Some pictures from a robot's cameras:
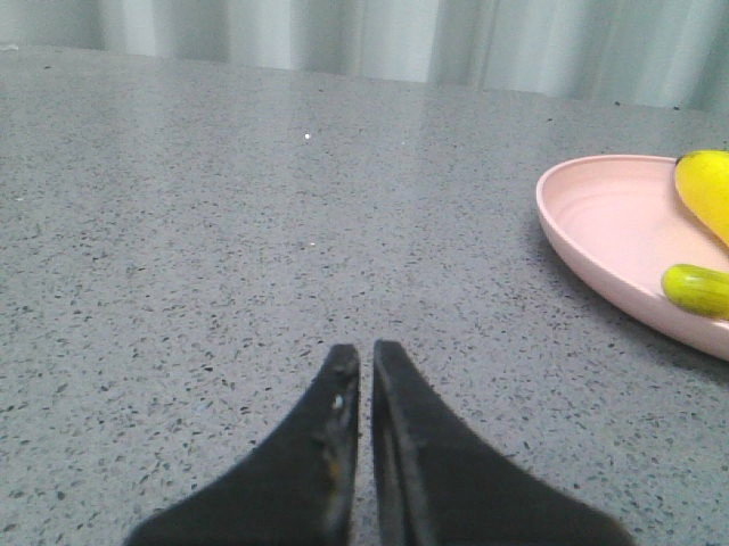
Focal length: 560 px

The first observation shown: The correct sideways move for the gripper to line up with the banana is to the right.
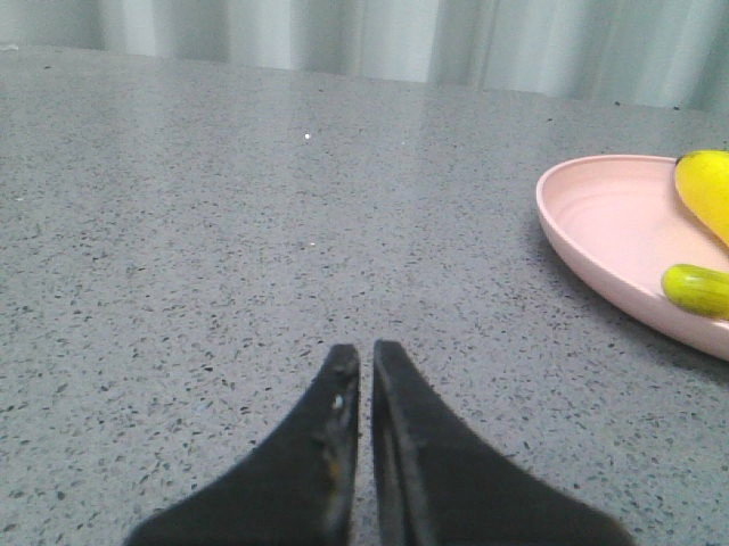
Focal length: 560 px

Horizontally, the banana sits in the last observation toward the right.
